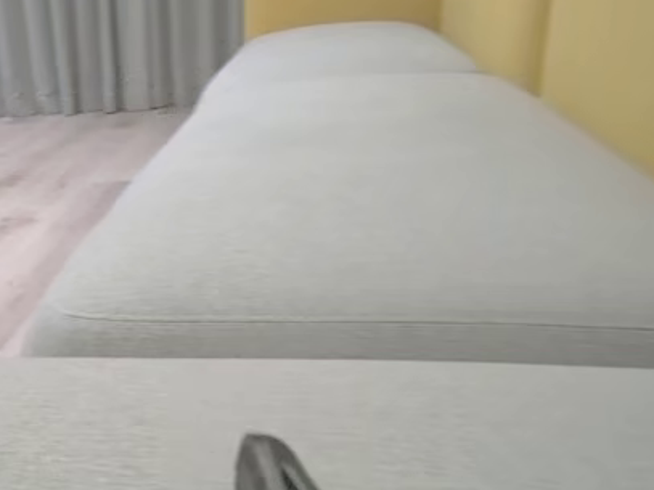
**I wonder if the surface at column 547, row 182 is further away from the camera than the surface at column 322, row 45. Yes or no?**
No.

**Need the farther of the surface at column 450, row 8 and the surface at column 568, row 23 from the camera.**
surface at column 450, row 8

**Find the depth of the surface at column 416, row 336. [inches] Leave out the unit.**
23.1

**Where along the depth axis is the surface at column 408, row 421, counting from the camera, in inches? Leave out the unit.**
14.1

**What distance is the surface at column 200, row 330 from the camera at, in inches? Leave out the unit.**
23.1

